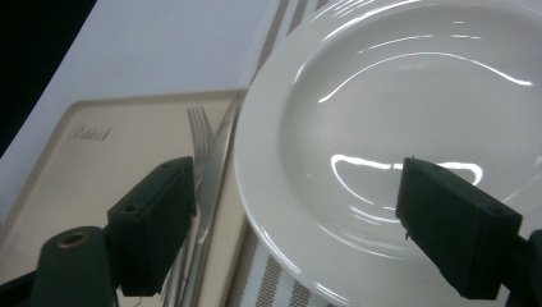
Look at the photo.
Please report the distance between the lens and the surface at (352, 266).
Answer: Roughly 13.2cm
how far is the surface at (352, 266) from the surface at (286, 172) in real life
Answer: Roughly 6.6cm
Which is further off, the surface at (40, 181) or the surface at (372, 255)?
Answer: The surface at (40, 181)
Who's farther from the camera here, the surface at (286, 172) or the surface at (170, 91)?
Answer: The surface at (170, 91)
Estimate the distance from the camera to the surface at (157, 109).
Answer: Roughly 32.0cm
